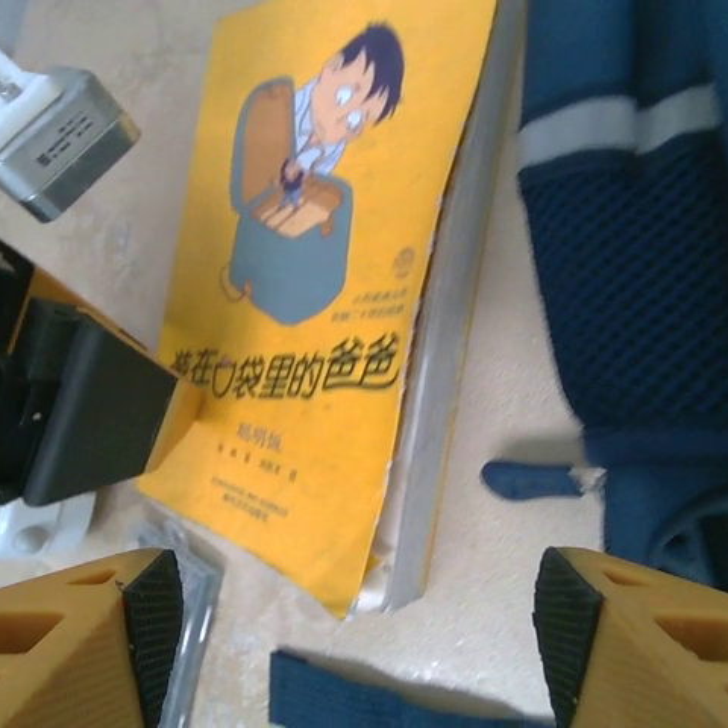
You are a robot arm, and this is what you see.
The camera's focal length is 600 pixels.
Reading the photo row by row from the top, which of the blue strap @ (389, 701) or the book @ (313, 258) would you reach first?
the book
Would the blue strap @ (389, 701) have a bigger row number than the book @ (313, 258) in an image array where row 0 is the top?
yes
